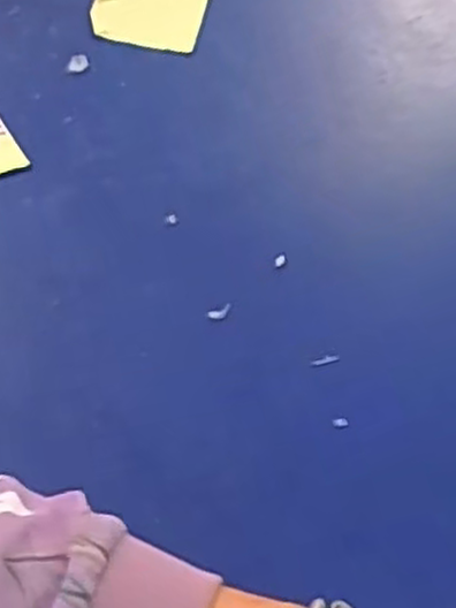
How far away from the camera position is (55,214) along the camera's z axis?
553mm

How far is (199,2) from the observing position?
729 millimetres

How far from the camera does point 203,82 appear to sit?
26.45 inches

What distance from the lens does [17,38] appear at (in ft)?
2.184

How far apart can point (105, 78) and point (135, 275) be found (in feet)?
0.653

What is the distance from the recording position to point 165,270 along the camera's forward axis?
54.0cm

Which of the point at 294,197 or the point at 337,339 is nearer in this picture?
the point at 337,339

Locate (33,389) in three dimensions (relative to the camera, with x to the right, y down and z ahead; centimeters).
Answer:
(-10.8, 4.8, 47.3)

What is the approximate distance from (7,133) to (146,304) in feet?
0.587

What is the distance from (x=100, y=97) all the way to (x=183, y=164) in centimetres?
9.0

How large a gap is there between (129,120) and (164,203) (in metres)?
0.090

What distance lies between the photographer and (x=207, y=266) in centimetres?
54.7

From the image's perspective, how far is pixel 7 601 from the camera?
0.950ft

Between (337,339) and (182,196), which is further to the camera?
(182,196)

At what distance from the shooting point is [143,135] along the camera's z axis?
61.8cm

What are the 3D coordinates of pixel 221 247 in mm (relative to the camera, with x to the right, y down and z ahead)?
(-5, -37, 562)

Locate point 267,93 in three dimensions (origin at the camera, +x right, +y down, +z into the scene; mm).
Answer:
(30, -166, 681)

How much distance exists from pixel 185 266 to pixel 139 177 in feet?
0.279

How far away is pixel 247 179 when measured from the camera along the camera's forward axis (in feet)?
1.993

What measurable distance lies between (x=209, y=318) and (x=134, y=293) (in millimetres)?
48
